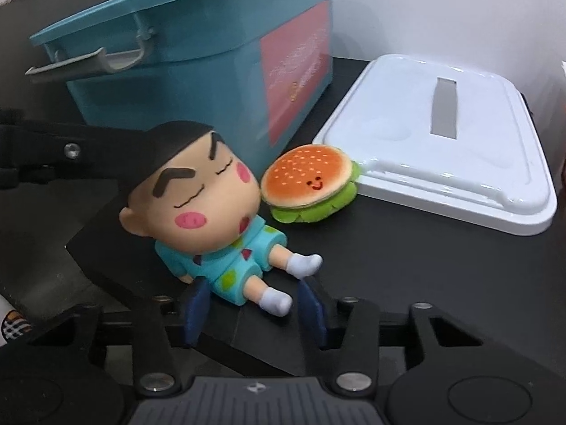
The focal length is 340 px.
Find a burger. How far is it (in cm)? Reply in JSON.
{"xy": [309, 181], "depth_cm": 19.9}
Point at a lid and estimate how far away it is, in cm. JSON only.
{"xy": [442, 143], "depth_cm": 22.8}
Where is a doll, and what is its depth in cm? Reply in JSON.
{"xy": [212, 210], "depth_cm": 14.8}
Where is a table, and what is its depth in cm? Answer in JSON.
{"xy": [442, 274], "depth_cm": 16.9}
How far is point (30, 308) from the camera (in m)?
0.222
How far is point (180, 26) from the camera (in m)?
0.152
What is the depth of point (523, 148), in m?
0.210
